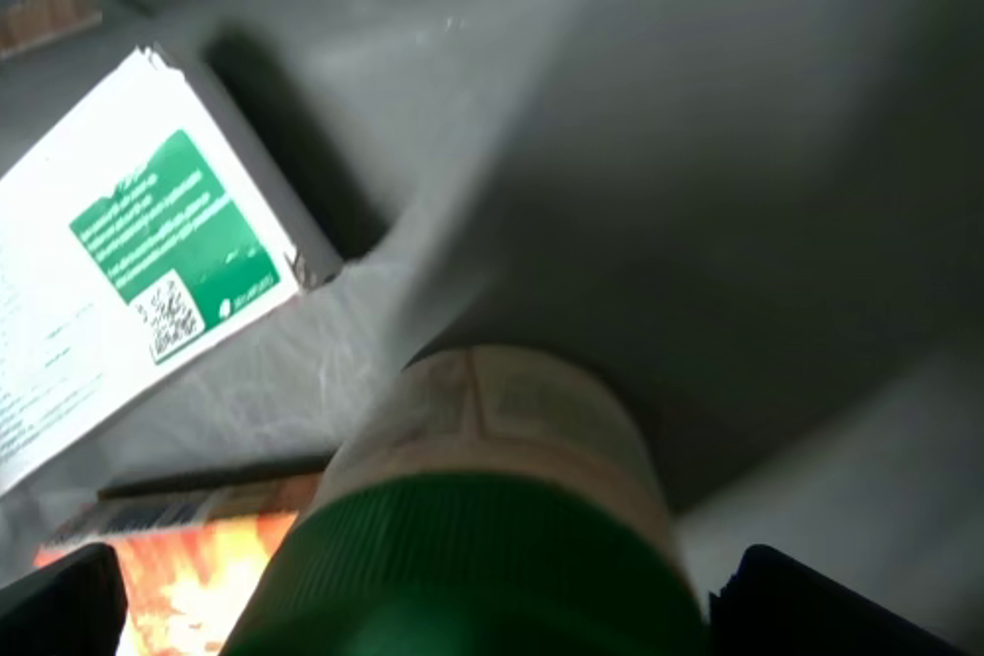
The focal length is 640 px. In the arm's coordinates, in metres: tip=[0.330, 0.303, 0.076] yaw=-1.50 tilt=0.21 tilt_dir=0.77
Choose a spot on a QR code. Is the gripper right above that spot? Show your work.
QR code: pixel (165, 307)
Where the gripper would land: (450, 429)
Error right in the picture ≈ -0.054 m
Error up in the picture ≈ 0.032 m
Picture right, in the arm's axes = (cos(yaw), sin(yaw)) = (cos(-1.50), sin(-1.50)) = (0.071, -0.997)
Picture up, in the arm's axes = (-sin(yaw), cos(yaw)) = (0.997, 0.071)
Move = error right × picture right + error up × picture up = -0.054 × (0.071, -0.997) + 0.032 × (0.997, 0.071) = (0.028, 0.056) m
New position = tip + move = (0.330, 0.303) + (0.028, 0.056) = (0.358, 0.359) m
Length of the move = √(0.028² + 0.056²) = 0.063 m
Lined up (within 0.02 m)? 0.063 ≥ 0.02, so no
